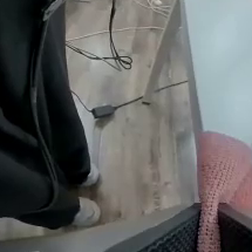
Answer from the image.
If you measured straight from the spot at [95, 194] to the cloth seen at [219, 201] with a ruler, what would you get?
Approximately 862 mm

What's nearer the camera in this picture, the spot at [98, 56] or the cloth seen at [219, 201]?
The cloth seen at [219, 201]

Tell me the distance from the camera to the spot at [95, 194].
Approximately 883 mm

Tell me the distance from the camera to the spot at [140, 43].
Approximately 1390 mm

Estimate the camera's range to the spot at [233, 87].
Approximately 205 mm

